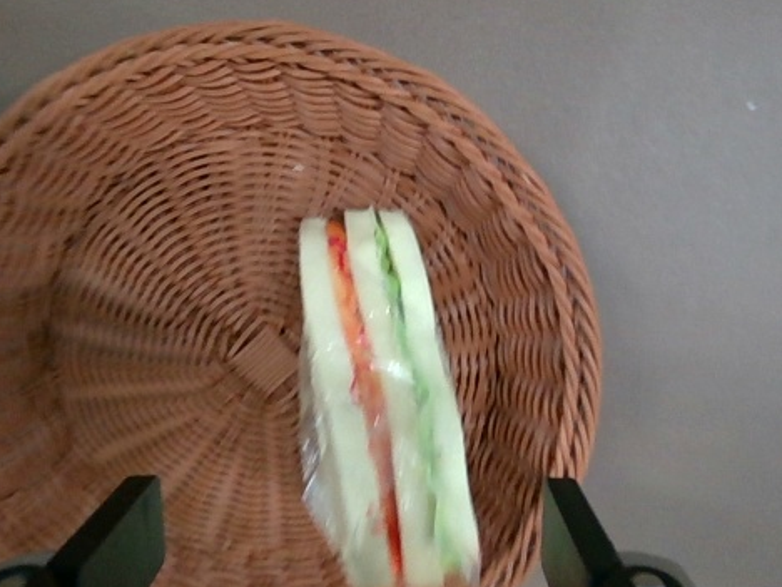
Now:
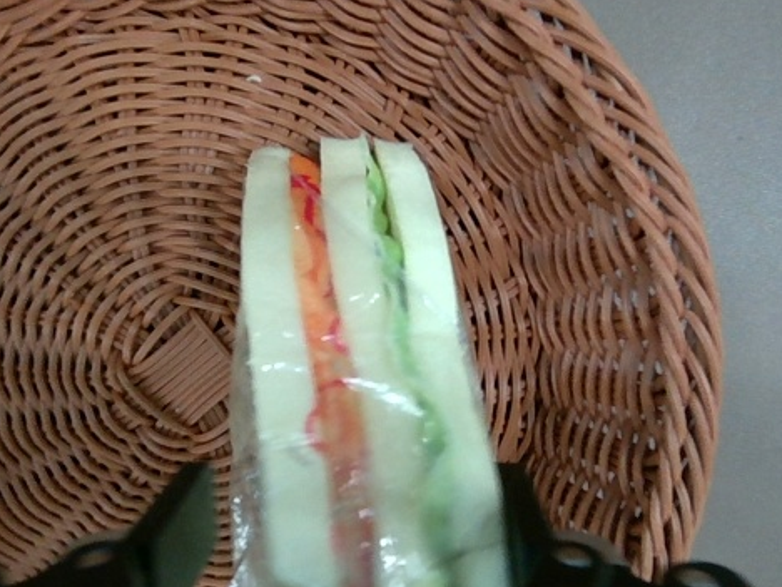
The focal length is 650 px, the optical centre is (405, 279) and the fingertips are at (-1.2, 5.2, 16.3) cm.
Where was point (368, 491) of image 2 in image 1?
[387, 424]
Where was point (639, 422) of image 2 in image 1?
[553, 383]
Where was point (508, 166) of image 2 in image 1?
[466, 219]
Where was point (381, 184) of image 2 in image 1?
[384, 240]
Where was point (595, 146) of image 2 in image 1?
[512, 215]
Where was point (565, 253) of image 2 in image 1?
[506, 274]
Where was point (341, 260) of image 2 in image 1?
[363, 291]
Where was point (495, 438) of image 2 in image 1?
[467, 397]
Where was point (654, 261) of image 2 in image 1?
[553, 285]
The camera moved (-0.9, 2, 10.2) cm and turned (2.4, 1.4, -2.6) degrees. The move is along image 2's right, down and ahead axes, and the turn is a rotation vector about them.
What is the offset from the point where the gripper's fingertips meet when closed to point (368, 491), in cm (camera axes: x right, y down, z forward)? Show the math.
Match in image 1: (387, 424)
Lens distortion: small
With the camera's turn undone = (387, 424) rotated by (-2.4, -1.4, 2.6) degrees = (364, 452)
Shift in y = 452 − 491 = -39 px
Pixels from centre = 452 − 279 = 173 px
Depth = (focal length × move down − pixels from centre × move ahead) / shift = (650 × 2 − 173 × 10.2) / (-39) = (1300 − 1764.6) / (-39) = -464.6 / (-39) = 11.9 cm
Right of the camera = (x − centre x) × depth / focal length = (368 − 405) × 11.9 / 650 = -0.7 cm
Down from the camera = (y − centre y) × depth / focal length = (491 − 279) × 11.9 / 650 = 3.9 cm
From the fingertips = (right, down, depth) − fingertips = (-0.7, 3.9, 11.9) − (-1.2, 5.2, 16.3) = (0.5, -1.3, -4.4) cm
Would the fingertips close on that exact spot? no
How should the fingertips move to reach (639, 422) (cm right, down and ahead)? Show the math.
Match in image 1: (553, 383)
Lens distortion: small
With the camera's turn undone = (553, 383) rotated by (-2.4, -1.4, 2.6) degrees = (532, 417)
Shift in x = 532 − 639 = -107 px
Pixels from centre = 532 − 405 = 127 px
Depth = (focal length × move right − pixels from centre × move ahead) / shift = (650 × (-0.9) − 127 × 10.2) / (-107) = (-585 − 1295.4) / (-107) = -1880.4 / (-107) = 17.6 cm
Right of the camera = (x − centre x) × depth / focal length = (639 − 405) × 17.6 / 650 = 6.3 cm
Down from the camera = (y − centre y) × depth / focal length = (422 − 279) × 17.6 / 650 = 3.9 cm
From the fingertips = (right, down, depth) − fingertips = (6.3, 3.9, 17.6) − (-1.2, 5.2, 16.3) = (7.5, -1.3, 1.3) cm
Would the fingertips close on that exact spot? no
